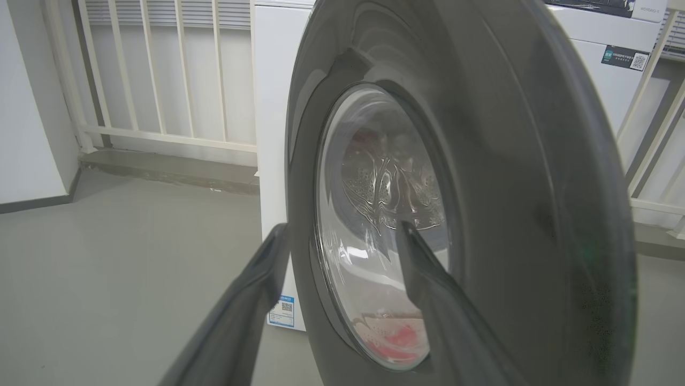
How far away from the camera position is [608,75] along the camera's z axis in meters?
0.367

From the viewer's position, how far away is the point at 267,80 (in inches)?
17.22

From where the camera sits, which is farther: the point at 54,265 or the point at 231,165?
the point at 231,165

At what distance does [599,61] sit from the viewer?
36.2cm

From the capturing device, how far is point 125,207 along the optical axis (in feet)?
4.102

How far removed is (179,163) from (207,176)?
27.0 cm

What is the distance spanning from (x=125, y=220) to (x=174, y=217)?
20.5cm

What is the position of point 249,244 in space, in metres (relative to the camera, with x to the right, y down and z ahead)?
(-0.377, 0.149, 1.047)

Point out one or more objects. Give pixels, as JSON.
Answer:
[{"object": "white railing", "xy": [153, 72]}]

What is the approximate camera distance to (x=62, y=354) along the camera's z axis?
0.583 meters

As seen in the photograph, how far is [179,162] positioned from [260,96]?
135.3 cm

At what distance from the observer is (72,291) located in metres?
0.764

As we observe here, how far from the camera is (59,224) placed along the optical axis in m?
1.068

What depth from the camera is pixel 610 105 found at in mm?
383

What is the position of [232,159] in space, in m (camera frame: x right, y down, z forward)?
(-0.661, -0.285, 1.545)

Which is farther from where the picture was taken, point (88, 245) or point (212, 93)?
point (212, 93)

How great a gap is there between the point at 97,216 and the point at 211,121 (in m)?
0.700
